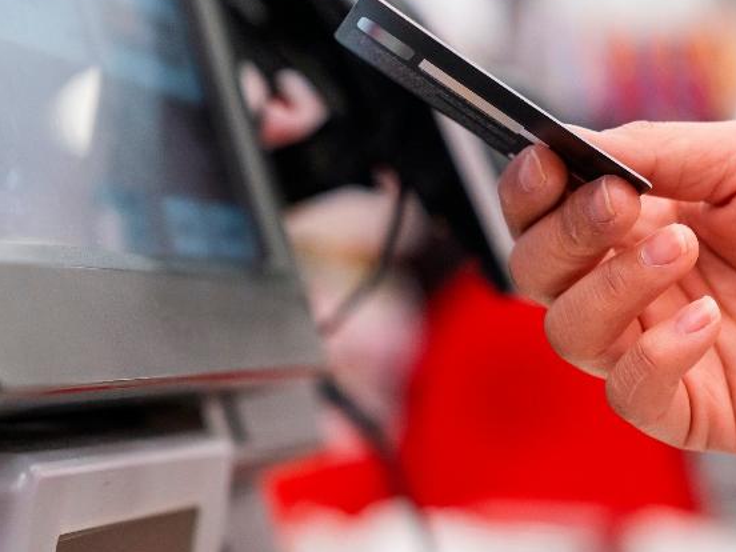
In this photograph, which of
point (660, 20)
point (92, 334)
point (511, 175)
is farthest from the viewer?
point (660, 20)

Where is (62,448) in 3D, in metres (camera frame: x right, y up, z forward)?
(-0.14, -0.08, 0.60)

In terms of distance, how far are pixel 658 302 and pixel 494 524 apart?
106 centimetres

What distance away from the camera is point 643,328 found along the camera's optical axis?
793mm

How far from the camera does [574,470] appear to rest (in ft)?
6.35

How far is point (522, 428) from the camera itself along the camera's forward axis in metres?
1.93

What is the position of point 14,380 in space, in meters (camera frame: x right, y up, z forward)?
(-0.13, -0.04, 0.50)

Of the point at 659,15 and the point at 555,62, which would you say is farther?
the point at 659,15

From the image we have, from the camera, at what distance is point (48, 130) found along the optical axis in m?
0.66

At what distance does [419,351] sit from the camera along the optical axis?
1978 mm

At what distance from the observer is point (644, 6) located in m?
3.58

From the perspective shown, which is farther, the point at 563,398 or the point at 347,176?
the point at 563,398

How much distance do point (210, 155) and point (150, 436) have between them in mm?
236

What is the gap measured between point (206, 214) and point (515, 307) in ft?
3.69

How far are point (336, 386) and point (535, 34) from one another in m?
1.82

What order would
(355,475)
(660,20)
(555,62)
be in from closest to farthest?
(355,475)
(555,62)
(660,20)

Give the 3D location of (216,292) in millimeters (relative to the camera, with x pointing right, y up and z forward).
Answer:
(-82, -9, 713)

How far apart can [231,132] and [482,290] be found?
106cm

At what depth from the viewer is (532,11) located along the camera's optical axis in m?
2.85

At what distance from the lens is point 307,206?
4.01 feet

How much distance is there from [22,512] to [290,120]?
0.81 m

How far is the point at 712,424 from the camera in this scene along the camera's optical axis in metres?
0.79

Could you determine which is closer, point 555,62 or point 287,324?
point 287,324
